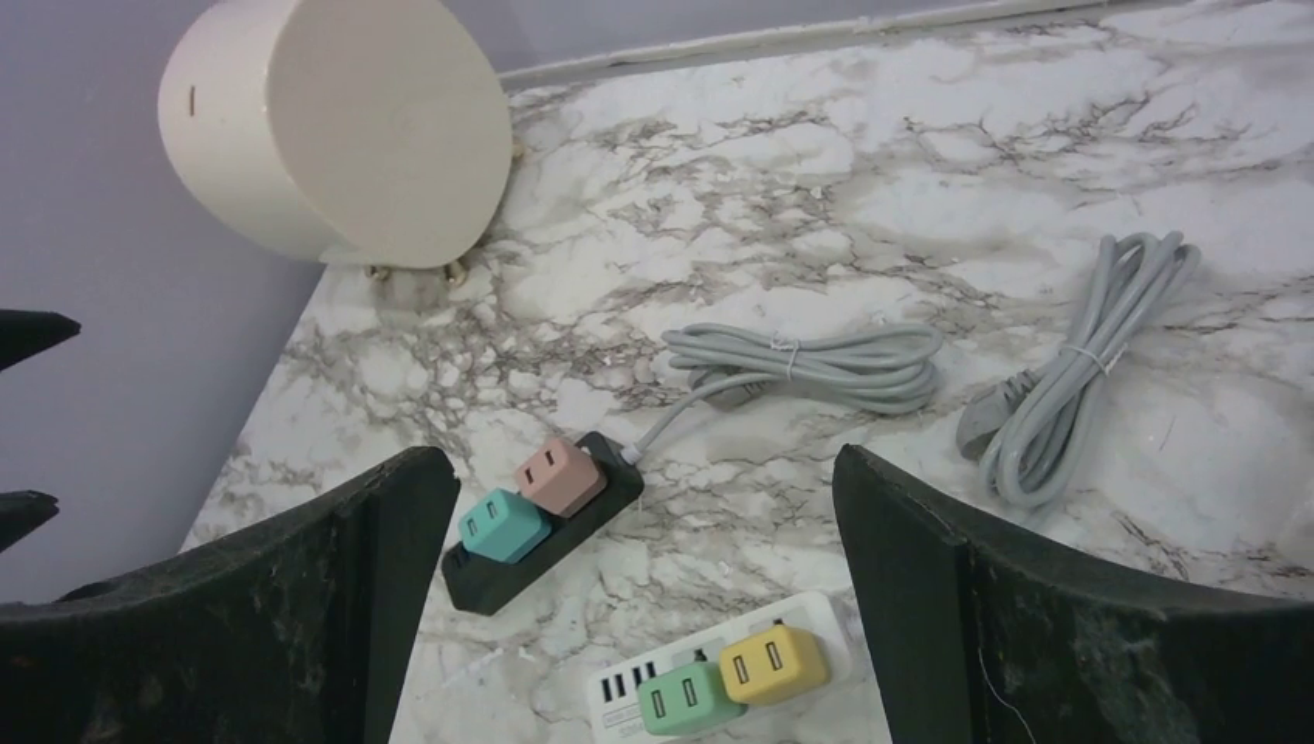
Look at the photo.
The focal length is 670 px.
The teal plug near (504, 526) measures 47 mm across.
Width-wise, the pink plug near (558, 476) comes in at 45 mm.
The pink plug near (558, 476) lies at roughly 420 mm from the camera.
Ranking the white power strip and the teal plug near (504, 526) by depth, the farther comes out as the teal plug.
